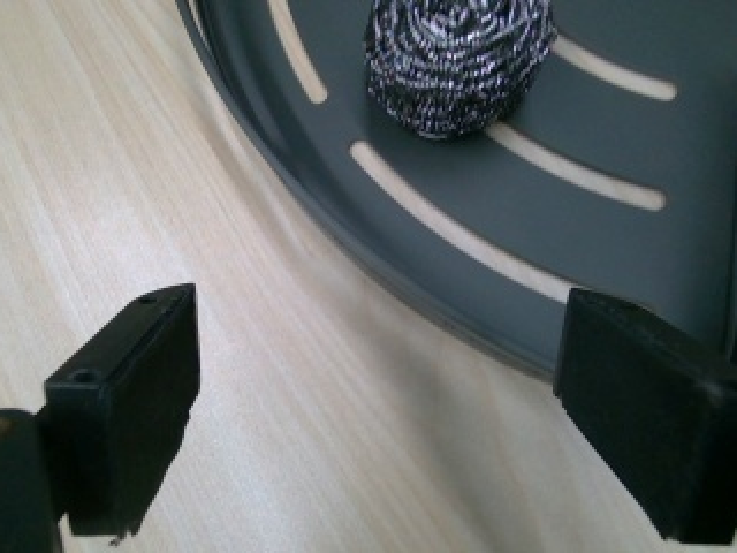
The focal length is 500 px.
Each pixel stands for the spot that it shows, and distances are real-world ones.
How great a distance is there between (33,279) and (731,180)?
254 mm

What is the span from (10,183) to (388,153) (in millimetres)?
155

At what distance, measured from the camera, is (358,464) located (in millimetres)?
168

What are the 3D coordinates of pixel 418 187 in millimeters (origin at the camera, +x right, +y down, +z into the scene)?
(17, -32, 181)

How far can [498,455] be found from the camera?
16.6cm

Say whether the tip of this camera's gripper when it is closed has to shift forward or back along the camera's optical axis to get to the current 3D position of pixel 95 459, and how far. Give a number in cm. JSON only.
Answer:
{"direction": "back", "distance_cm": 5.0}

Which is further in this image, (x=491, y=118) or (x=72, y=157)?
(x=72, y=157)

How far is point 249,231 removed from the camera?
0.603 ft

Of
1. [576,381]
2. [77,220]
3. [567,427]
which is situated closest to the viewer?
[576,381]

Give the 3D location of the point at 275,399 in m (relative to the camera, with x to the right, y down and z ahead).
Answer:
(-0.033, 0.043, 0.173)

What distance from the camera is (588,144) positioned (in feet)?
0.591

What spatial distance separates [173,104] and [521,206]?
0.139 m

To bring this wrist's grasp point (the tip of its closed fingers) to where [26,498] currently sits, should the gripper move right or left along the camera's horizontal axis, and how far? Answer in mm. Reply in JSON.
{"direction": "left", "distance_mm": 35}

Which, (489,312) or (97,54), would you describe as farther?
(97,54)

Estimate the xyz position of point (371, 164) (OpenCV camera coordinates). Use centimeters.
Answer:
(0.1, -4.1, 18.4)

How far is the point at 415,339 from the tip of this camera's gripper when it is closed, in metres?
0.065

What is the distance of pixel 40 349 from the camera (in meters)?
0.181

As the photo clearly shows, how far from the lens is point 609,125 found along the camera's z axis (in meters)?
0.181

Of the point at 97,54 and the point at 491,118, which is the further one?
the point at 97,54

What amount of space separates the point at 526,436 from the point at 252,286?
0.106 m

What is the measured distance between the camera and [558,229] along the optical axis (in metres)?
0.175

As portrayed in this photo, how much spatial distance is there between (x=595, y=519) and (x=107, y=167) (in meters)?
0.215

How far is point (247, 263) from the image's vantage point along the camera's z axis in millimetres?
182

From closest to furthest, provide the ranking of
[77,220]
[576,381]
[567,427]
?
[576,381] → [567,427] → [77,220]

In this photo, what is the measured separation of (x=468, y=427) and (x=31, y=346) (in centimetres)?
16.4

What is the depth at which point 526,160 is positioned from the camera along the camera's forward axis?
181mm

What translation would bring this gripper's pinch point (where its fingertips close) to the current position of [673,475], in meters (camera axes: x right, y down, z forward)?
(0.042, 0.019, -0.041)
